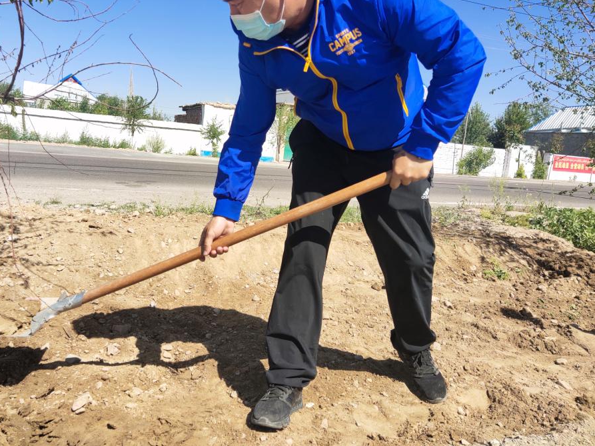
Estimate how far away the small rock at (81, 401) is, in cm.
217.0
